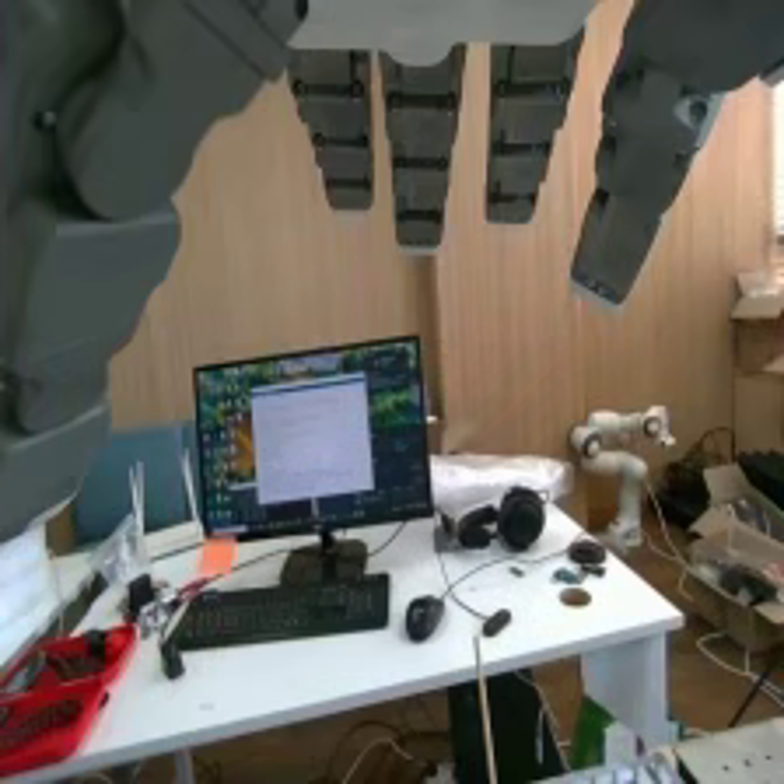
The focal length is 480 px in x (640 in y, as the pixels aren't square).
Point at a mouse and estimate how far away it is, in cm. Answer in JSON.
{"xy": [421, 617], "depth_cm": 88.3}
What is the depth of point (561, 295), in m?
2.67
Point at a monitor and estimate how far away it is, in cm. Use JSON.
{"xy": [323, 442], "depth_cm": 112.9}
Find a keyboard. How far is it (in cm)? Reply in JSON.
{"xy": [215, 617], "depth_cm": 98.9}
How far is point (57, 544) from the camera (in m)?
2.34
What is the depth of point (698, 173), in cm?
279.3
